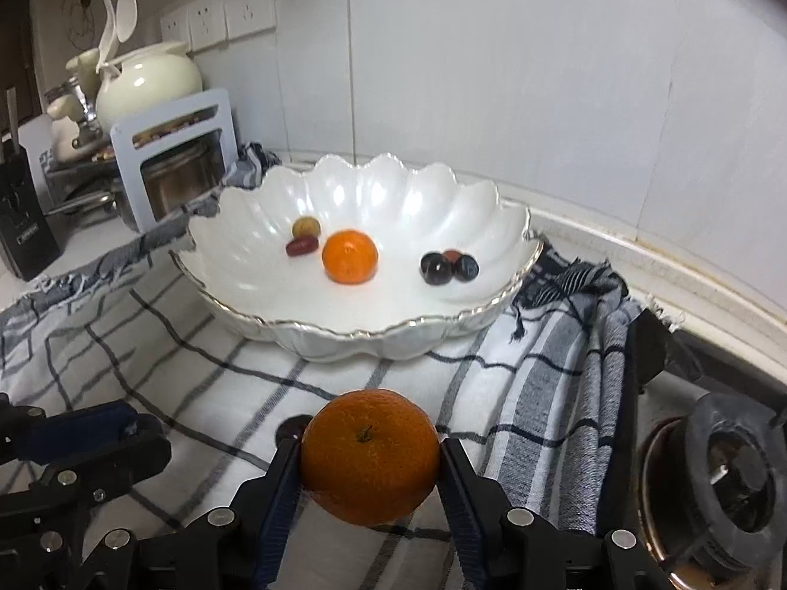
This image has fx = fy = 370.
The true width of the orange at 372,445 is 4 centimeters.
Between the white scalloped bowl and the orange at 372,445, the one that comes first in depth is the orange.
